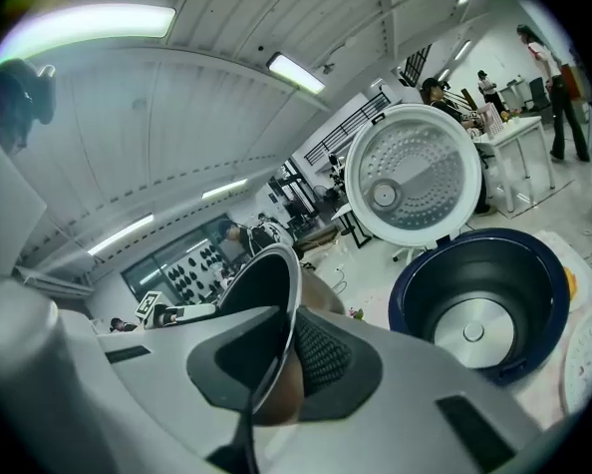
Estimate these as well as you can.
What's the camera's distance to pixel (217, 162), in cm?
253.7 centimeters.
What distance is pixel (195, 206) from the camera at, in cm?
348.5 centimeters.
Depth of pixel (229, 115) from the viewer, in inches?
65.9 inches.
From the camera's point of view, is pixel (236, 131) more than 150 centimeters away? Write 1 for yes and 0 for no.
1
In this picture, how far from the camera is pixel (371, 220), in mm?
291 millimeters.
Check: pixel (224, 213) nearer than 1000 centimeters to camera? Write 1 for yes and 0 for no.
1
